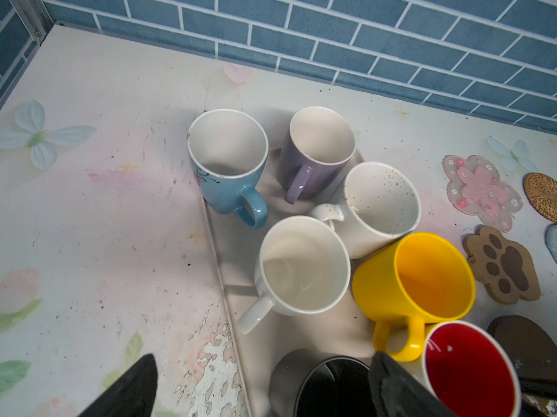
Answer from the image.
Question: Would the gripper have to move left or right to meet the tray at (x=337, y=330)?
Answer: right

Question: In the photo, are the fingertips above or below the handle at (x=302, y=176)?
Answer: below

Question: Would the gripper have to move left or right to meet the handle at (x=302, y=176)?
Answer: right

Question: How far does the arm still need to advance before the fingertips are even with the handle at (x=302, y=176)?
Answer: 20.8 cm

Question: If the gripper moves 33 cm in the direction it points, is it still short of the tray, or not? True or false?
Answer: false

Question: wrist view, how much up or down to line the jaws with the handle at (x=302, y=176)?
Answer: up 0.8 cm

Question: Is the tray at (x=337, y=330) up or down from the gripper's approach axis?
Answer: down

